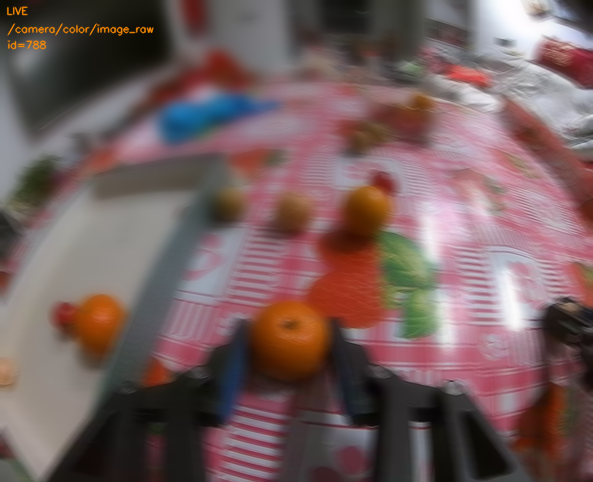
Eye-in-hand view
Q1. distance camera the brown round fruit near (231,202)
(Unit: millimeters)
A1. 182 millimetres

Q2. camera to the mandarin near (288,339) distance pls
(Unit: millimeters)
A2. 95 millimetres

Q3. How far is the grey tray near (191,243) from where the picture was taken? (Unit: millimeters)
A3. 162 millimetres

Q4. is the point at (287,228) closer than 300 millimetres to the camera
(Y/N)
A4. Y

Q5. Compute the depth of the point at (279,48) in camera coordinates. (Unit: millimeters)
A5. 3414 millimetres

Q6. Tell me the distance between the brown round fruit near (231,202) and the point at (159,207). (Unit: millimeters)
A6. 88 millimetres

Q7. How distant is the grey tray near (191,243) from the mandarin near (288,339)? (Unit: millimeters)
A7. 104 millimetres

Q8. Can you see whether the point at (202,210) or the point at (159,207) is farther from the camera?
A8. the point at (159,207)

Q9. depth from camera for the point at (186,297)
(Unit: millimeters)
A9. 147 millimetres

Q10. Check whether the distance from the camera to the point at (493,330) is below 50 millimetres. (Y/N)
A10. N

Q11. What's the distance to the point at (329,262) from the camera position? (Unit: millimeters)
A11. 158 millimetres

